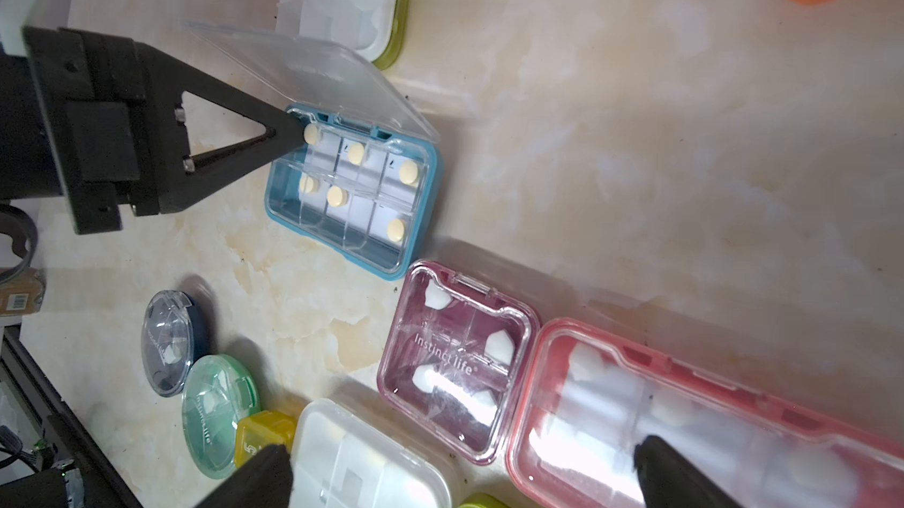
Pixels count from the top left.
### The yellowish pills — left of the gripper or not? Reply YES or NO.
YES

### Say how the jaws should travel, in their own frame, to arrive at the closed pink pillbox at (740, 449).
right: 9.8 cm, down: 2.6 cm, forward: 2.5 cm

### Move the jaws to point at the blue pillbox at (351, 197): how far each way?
left: 6.6 cm, up: 2.7 cm

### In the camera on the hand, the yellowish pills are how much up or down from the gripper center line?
up: 4.9 cm

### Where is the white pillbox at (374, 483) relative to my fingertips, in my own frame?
left: 4.6 cm, down: 8.3 cm, forward: 5.1 cm

